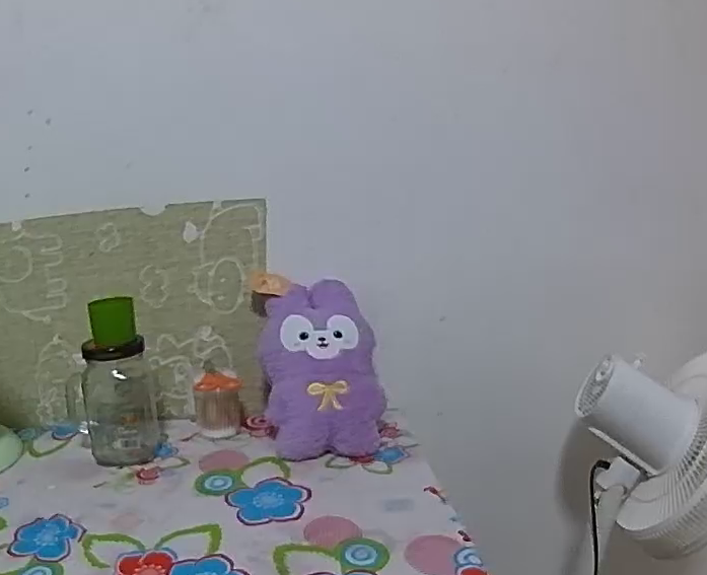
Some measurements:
(1) Can you tell me whether the white fan at [682, 450] or the worktop at [322, 536] is closer to the camera? Answer in a sentence.
Solution: Of the white fan at [682, 450] and the worktop at [322, 536], the one in front from the camera's view is the worktop.
(2) I need to know if the point at [160, 329] is closer than 0.55 metres to the camera. Write 1 for yes and 0 for no.
Solution: 0
(3) How far do you reckon the white fan at [682, 450] is from the point at [184, 227]? Give it in meters. Answer in a sentence.
Solution: The vector from the white fan at [682, 450] to the point at [184, 227] has a length of 0.691 metres.
(4) Are the camera and the point at [273, 159] separated by more than 1 metre? Write 1 for yes and 0 for no.
Solution: 0
(5) Given 0.88 metres, is the point at [208, 568] nearer the camera than that? Write 1 for yes and 0 for no.
Solution: 1
(6) Estimate the camera's range to the point at [184, 227]. Give it in meters. Answer in a sentence.
Solution: The depth of the point at [184, 227] is 0.762 metres.
